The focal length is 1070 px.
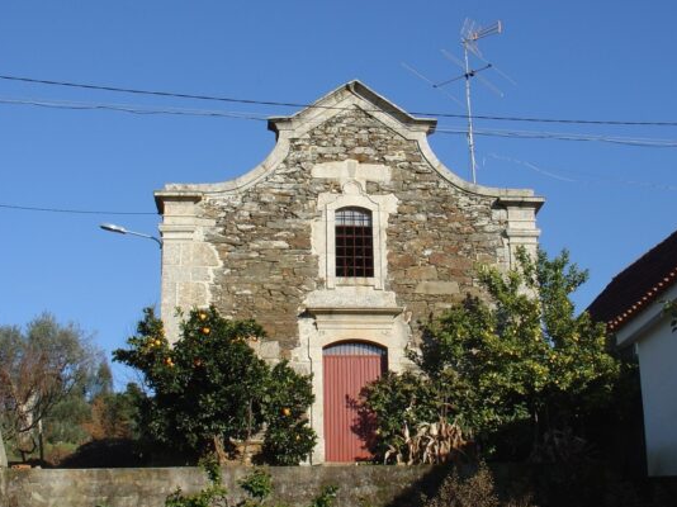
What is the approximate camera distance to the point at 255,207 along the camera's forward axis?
18.3 metres

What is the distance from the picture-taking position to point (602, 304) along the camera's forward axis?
67.9 feet

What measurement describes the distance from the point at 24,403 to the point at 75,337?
13.1 metres

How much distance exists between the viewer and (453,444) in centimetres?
1593

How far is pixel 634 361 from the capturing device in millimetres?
17426

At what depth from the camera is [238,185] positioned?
18.3 m

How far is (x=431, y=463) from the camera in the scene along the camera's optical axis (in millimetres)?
14872

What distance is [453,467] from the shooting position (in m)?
13.1

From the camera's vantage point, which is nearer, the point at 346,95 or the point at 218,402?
the point at 218,402

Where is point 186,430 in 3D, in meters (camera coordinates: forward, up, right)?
(15.88, -2.61, -2.24)

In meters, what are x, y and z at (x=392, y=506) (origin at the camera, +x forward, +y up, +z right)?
(13.06, -3.08, 0.66)

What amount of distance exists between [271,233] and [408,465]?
233 inches

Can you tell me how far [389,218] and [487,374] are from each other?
3322 millimetres

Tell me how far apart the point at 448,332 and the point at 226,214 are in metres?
4.24

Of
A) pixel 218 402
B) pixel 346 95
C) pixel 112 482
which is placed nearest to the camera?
pixel 112 482

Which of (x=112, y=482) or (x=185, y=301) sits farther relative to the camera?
(x=185, y=301)

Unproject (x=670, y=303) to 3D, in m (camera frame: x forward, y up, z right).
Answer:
(9.77, -0.46, 3.04)

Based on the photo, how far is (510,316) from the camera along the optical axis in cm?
1773

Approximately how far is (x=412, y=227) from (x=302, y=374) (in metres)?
3.19

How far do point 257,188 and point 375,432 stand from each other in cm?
464

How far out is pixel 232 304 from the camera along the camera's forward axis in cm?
1776

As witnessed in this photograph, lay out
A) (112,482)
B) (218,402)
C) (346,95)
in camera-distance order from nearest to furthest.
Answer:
(112,482)
(218,402)
(346,95)

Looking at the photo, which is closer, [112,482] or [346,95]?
[112,482]
